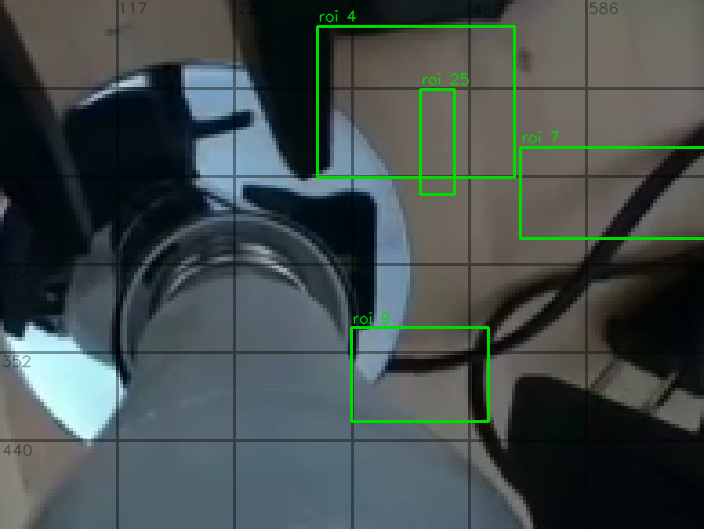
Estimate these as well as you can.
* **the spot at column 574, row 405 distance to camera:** 3.9 inches
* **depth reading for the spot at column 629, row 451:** 3.5 inches
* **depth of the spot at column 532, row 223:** 9.9 inches
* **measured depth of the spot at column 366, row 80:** 9.1 inches
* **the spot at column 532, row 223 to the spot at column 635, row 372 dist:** 2.1 inches
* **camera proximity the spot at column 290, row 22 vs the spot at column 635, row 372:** The spot at column 290, row 22
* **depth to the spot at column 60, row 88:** 8.2 inches
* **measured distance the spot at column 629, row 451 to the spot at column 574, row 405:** 0.4 inches
